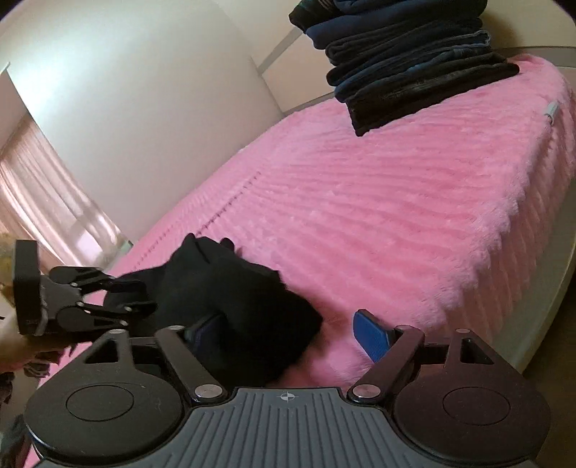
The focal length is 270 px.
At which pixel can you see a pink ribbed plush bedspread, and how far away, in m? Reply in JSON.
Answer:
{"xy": [378, 201], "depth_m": 0.273}

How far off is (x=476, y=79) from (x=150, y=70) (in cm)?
148.1

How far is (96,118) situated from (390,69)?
1.45m

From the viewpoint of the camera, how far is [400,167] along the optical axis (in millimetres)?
293

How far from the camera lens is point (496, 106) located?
24.4 centimetres

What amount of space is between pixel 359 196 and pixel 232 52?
1.42 metres

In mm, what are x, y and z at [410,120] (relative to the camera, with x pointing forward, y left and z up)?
(357, -188, 206)

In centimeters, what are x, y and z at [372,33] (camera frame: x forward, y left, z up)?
(32.2, -13.4, 36.4)

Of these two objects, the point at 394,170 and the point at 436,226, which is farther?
the point at 394,170

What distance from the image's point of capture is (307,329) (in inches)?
6.51

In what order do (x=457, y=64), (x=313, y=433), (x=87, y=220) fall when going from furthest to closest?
(x=87, y=220), (x=457, y=64), (x=313, y=433)

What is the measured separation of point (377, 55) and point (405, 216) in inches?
12.57

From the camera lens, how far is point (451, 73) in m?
0.31

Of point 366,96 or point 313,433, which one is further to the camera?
point 366,96

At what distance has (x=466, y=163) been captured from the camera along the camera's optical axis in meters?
0.22

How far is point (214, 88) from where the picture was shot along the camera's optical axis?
1220 millimetres

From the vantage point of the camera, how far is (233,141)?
4.506 feet

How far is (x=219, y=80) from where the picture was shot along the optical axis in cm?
120.8
